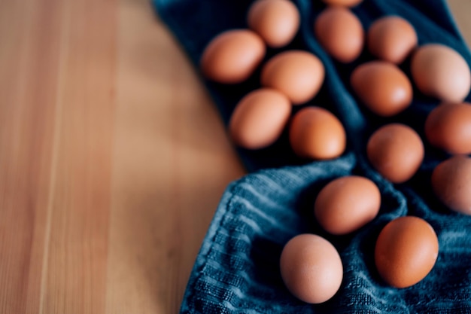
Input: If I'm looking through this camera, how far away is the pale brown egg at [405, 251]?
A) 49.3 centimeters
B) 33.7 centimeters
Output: A) 49.3 centimeters
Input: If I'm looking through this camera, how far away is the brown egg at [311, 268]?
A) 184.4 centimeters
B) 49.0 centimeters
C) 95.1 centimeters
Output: B) 49.0 centimeters
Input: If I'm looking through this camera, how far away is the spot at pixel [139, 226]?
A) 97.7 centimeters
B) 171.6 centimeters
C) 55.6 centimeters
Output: C) 55.6 centimeters
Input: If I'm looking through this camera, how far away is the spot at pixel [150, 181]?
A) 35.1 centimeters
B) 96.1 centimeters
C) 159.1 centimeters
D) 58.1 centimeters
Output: D) 58.1 centimeters
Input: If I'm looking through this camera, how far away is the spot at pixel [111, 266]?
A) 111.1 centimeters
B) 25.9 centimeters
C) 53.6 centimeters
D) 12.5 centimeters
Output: C) 53.6 centimeters
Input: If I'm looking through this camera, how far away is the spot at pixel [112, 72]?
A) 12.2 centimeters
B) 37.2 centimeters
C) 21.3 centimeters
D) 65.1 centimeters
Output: D) 65.1 centimeters
